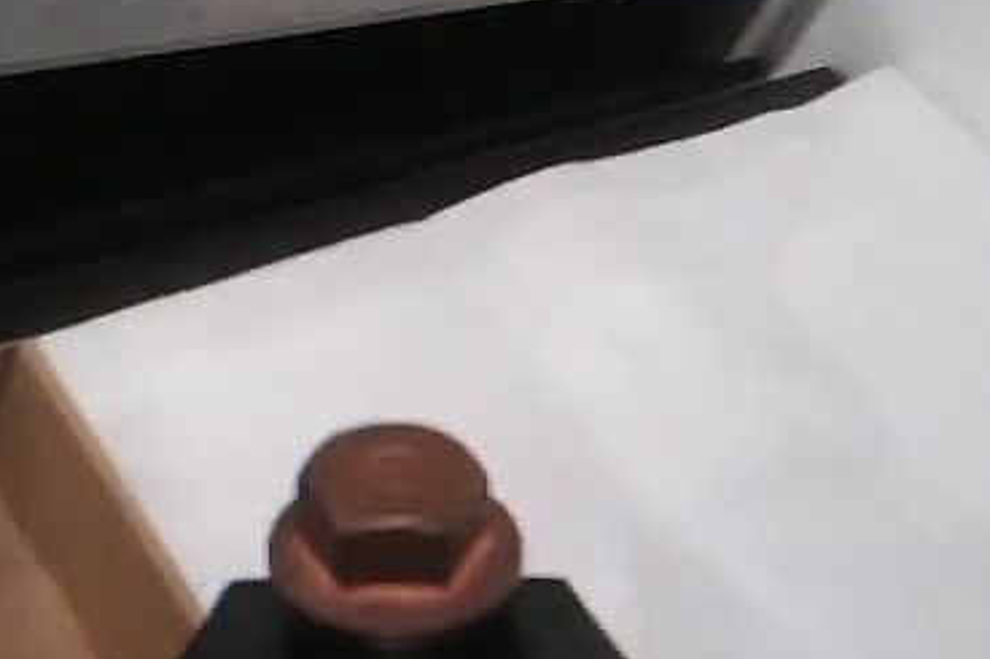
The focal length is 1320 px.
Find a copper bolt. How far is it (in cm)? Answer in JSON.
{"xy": [394, 544], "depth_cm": 9.9}
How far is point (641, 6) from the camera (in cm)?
70.5
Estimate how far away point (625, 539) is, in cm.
47.5
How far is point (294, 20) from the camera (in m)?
0.538
